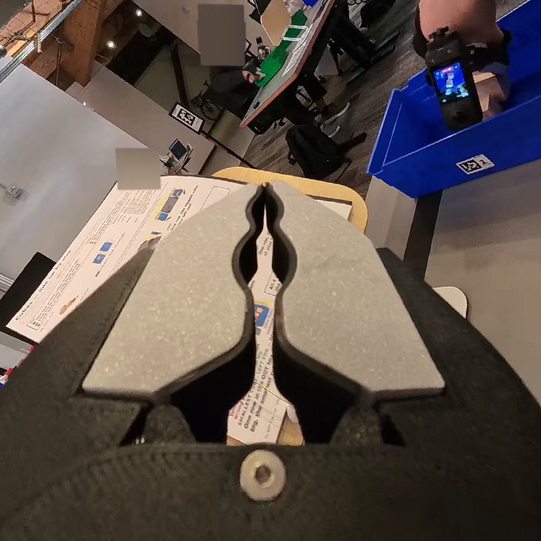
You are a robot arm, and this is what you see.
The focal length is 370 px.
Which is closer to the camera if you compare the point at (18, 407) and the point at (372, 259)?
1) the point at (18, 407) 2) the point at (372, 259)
1
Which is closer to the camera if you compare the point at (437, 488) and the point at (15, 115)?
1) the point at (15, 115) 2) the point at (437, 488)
2
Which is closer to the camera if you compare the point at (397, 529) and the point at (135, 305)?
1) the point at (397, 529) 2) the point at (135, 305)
1
